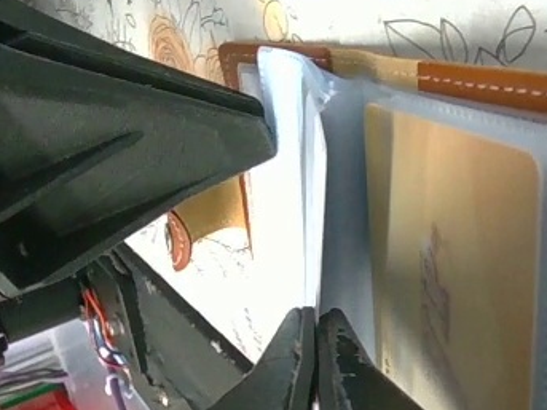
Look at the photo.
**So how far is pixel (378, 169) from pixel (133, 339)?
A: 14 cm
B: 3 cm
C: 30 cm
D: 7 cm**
C

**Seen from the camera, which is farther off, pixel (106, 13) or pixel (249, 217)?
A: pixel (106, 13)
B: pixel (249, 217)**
A

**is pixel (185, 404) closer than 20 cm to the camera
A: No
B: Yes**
A

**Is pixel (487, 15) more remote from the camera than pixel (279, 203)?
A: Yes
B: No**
B

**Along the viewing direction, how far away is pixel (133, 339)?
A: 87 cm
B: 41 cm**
B

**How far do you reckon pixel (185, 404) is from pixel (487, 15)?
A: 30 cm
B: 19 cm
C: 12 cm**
A

